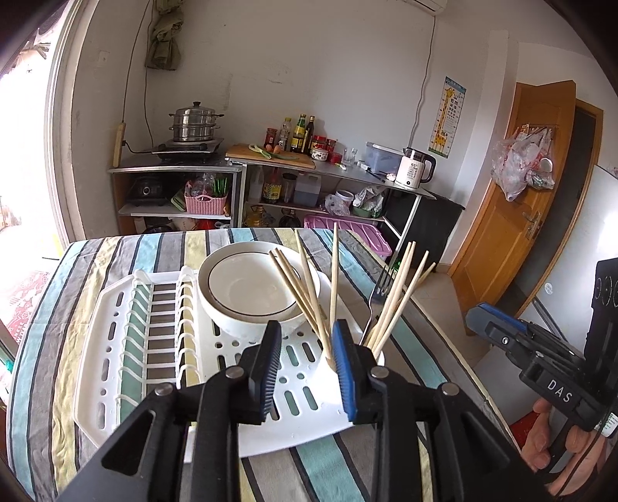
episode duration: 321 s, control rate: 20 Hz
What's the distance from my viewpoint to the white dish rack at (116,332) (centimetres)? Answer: 23.8
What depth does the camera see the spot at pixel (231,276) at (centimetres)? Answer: 30.4
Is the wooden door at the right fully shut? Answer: No, the wooden door is standing open.
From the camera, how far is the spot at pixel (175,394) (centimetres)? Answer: 6.5
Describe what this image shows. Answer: A gripper reaches toward a white dish rack holding bowls, chopsticks and a fork on a striped tablecloth, with a kitchen counter and an open wooden door behind and a hand holding another device at the right.
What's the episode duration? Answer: 321 s
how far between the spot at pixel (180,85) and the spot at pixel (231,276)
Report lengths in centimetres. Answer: 149.0
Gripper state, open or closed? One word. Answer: Open
